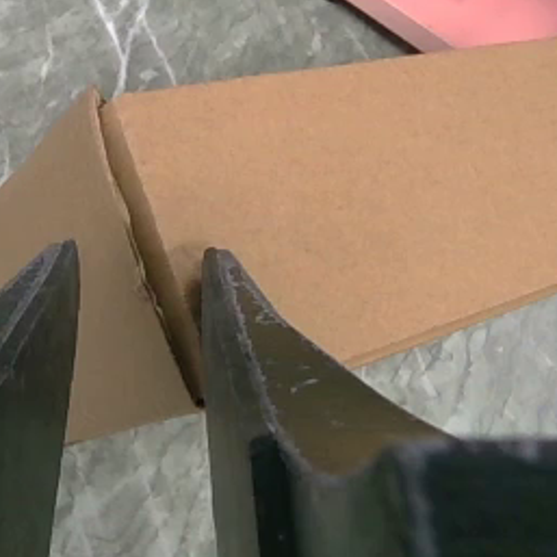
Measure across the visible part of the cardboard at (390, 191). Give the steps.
True size: about 6.0 cm
Edge pixels: (356, 66), (430, 336)
Apparent size = sqrt((430 - 356)^2 + (336 - 66)^2) = 280 px
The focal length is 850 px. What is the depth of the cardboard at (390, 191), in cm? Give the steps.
Distance = focal length * true size / apparent size = 850 * 6.0 / 280 = 18.2 cm
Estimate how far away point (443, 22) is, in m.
0.457
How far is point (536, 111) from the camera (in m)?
0.204
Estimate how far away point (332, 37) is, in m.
0.460
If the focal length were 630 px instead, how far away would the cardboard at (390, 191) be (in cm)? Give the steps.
Distance = focal length * true size / apparent size = 630 * 6.0 / 280 = 13.5 cm
